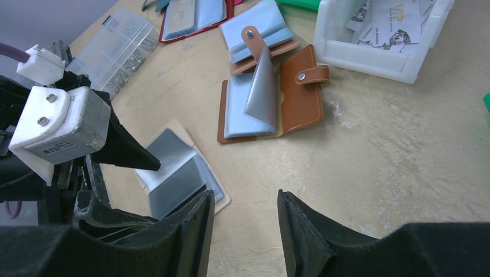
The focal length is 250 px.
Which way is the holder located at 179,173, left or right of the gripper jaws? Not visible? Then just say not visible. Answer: Left
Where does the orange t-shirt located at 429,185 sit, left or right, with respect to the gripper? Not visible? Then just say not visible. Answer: not visible
